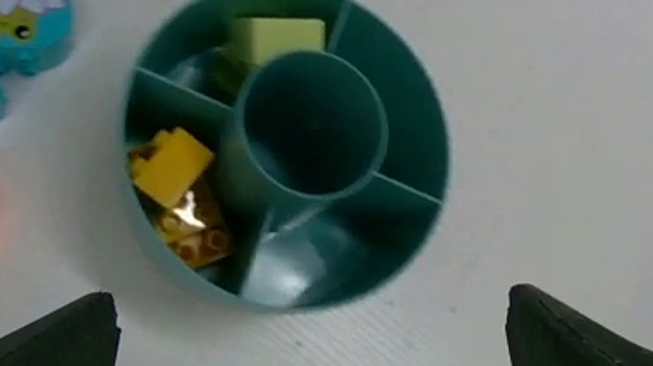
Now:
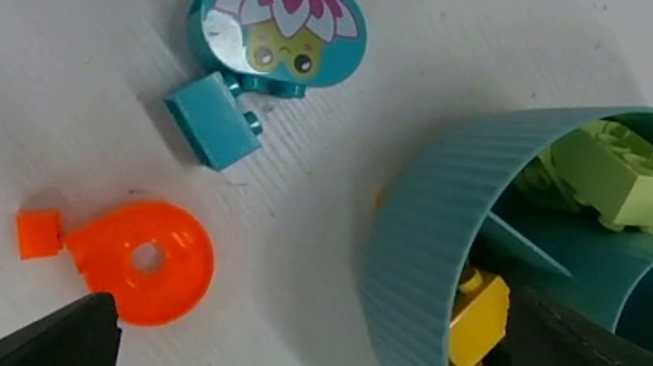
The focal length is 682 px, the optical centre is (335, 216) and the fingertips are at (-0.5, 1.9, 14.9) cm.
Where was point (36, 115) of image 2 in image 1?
out of view
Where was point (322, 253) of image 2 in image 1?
[95, 195]
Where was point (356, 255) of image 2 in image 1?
[119, 182]
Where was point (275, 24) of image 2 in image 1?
out of view
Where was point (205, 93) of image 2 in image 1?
out of view
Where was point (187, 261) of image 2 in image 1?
out of view
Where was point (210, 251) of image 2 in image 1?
out of view
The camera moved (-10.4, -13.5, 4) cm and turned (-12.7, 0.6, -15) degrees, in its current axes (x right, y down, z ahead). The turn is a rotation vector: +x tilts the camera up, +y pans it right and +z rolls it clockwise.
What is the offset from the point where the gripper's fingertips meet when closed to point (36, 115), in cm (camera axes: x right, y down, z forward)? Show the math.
Same point in image 1: out of view, so can't triangulate
Depth by eye ≈ 24.8 cm
Right of the camera = (x - centre x) * depth / focal length = (36 - 335) * 24.8 / 682 = -10.9 cm
Down from the camera = (y - centre y) * depth / focal length = (115 - 216) * 24.8 / 682 = -3.7 cm
From the fingertips = (right, down, depth) - fingertips = (-10.9, -3.7, 24.8) - (-0.5, 1.9, 14.9) = (-10.4, -5.6, 9.9) cm
Would closing now pinch that exact spot? no
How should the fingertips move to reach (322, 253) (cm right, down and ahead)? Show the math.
Same point in image 1: (95, 195)
Lens distortion: small
Corrected for the turn = (95, 195) rotated by (12.7, -0.6, 15) degrees = (111, -25)
Parallax in y = -25 - 253 = -278 px
Pixels from centre = -25 - 216 = -241 px
Depth = (focal length * move down - pixels from centre * move ahead) / parallax = (682 * (-13.5) - (-241) * 4) / (-278) = (-9207 - (-964)) / (-278) = -8243 / (-278) = 29.7 cm
Right of the camera = (x - centre x) * depth / focal length = (322 - 335) * 29.7 / 682 = -0.6 cm
Down from the camera = (y - centre y) * depth / focal length = (253 - 216) * 29.7 / 682 = 1.6 cm
From the fingertips = (right, down, depth) - fingertips = (-0.6, 1.6, 29.7) - (-0.5, 1.9, 14.9) = (-0.1, -0.3, 14.8) cm
Would closing now pinch that exact spot? no
